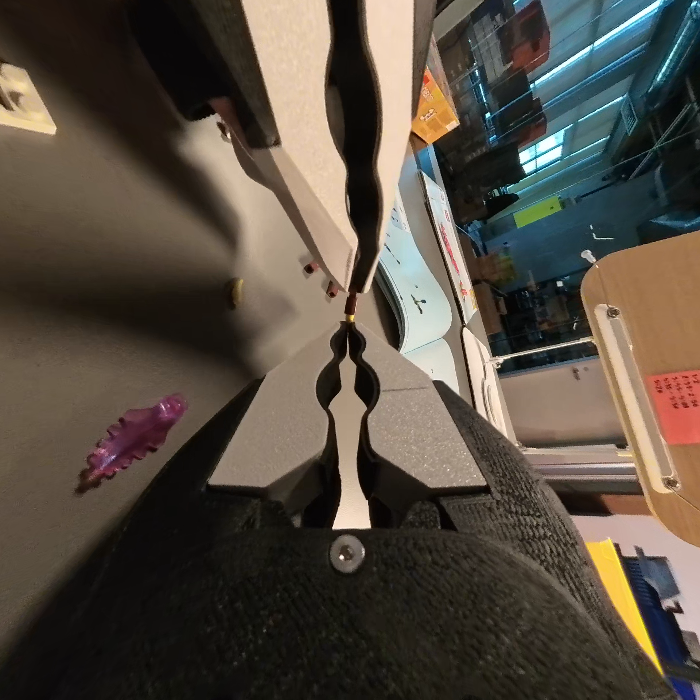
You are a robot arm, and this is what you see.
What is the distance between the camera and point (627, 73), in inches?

166.3 in

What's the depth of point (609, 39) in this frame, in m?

3.765 m

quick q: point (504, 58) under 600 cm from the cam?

yes

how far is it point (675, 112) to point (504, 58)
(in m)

2.909 m

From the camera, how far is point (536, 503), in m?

0.061 m

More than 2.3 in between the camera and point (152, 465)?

yes

